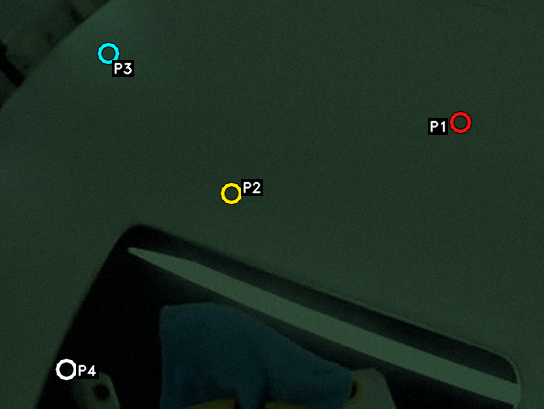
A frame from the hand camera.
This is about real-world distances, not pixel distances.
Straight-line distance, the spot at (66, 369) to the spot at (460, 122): 283 millimeters.
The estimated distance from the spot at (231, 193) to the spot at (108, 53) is 341 millimeters.
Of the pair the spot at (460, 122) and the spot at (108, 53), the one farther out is the spot at (108, 53).
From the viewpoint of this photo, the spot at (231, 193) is 184 millimeters away.
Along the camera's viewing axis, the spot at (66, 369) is 141 millimeters out.
